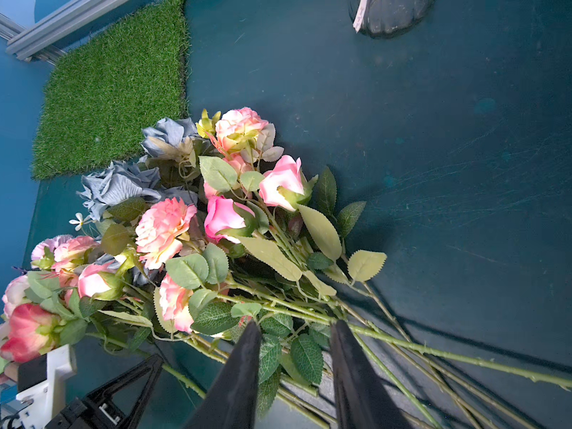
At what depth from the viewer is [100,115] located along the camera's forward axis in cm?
52.5

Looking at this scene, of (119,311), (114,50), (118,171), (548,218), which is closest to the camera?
(548,218)

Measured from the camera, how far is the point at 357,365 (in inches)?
3.00

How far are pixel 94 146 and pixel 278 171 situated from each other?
474mm

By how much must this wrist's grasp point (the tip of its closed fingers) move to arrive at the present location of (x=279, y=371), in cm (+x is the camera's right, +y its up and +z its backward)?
(-1.3, -11.0, -16.8)

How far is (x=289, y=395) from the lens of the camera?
28.0 cm

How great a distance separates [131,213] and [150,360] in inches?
7.04

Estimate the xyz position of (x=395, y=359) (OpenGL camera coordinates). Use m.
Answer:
(0.110, -0.135, -0.245)

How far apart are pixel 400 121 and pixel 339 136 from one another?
0.07 m

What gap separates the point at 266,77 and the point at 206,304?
0.31 meters

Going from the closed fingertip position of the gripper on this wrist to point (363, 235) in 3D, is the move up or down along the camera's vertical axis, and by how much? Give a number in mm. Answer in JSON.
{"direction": "up", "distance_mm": 25}

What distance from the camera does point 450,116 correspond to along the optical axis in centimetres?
25.6

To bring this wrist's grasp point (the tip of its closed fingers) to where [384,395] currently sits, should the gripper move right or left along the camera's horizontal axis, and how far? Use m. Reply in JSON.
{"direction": "right", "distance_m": 0.019}

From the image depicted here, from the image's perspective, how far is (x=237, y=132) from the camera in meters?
0.29

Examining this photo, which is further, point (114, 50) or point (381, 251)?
point (114, 50)

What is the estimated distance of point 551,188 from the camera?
215 millimetres

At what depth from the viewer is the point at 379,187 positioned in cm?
27.6

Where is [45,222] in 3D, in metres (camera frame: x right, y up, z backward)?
(-0.555, -0.016, -0.566)

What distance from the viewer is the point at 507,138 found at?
233 mm

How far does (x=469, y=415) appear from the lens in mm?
216

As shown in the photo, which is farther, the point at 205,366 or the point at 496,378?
the point at 205,366

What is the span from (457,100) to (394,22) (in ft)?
0.37

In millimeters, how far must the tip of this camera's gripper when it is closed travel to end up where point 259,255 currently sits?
148

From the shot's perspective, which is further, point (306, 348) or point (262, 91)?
point (262, 91)

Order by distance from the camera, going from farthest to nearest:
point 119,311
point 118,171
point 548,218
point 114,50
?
1. point 114,50
2. point 119,311
3. point 118,171
4. point 548,218

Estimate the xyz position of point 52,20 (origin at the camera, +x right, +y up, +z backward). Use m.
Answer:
(-0.533, 0.410, -0.534)

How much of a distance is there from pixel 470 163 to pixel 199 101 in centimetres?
41.1
